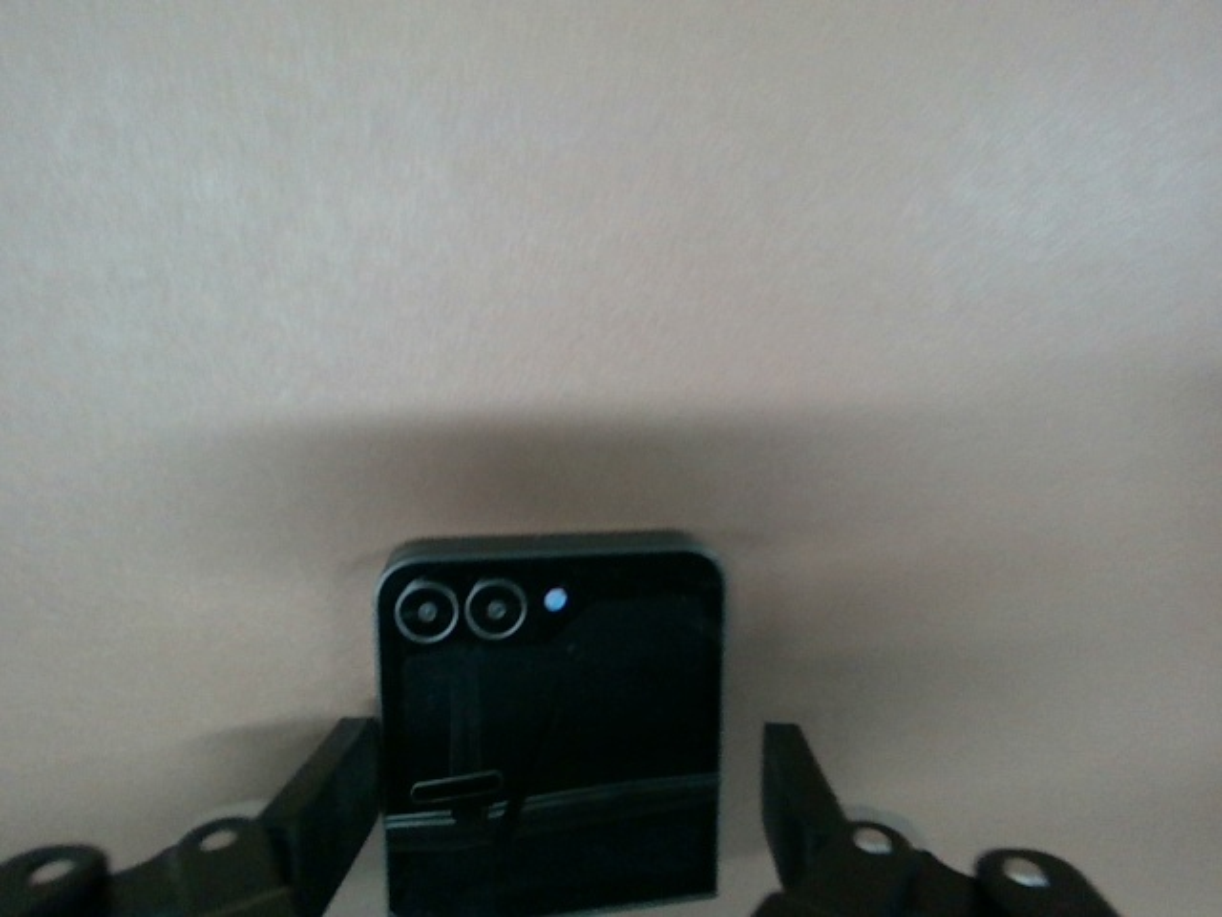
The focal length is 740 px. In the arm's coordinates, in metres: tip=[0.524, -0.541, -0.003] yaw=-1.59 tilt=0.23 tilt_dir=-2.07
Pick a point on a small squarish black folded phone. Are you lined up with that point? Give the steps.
Small squarish black folded phone: at (556, 726)
Where the gripper would land: (570, 746)
Gap right in the image ≈ -0.004 m
Gap up in the image ≈ 0.012 m
Image right, in the arm's axes = (cos(yaw), sin(yaw)) = (cos(-1.59), sin(-1.59)) = (-0.019, -1.000)
Image up, in the arm's axes = (-sin(yaw), cos(yaw)) = (1.000, -0.019)
Move = gap right · image right + gap up · image up = -0.004 · (-0.019, -1.000) + 0.012 · (1.000, -0.019) = (0.012, 0.004) m
Target = tip + move = (0.524, -0.541) + (0.012, 0.004) = (0.536, -0.537) m
Distance to move = √(0.012² + 0.004²) = 0.013 m
Lined up (within 0.02 m)? 0.013 < 0.02, so yes
